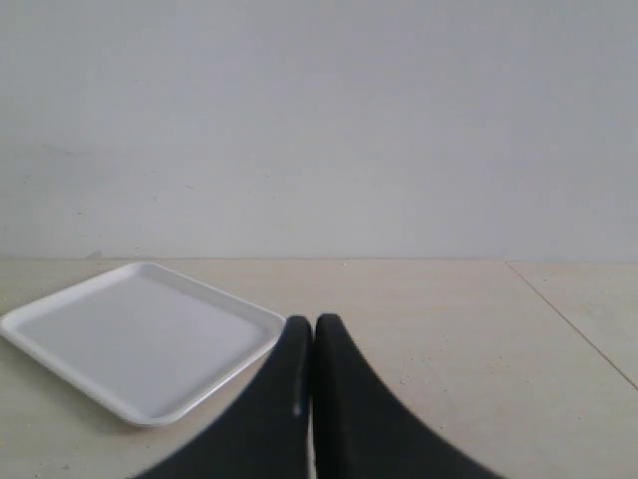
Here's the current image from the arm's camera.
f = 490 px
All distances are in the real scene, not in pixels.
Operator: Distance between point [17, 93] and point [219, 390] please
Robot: ~43.3 cm
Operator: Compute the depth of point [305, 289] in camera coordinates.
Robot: ~62.6 cm
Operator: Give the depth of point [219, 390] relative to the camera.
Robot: ~44.3 cm
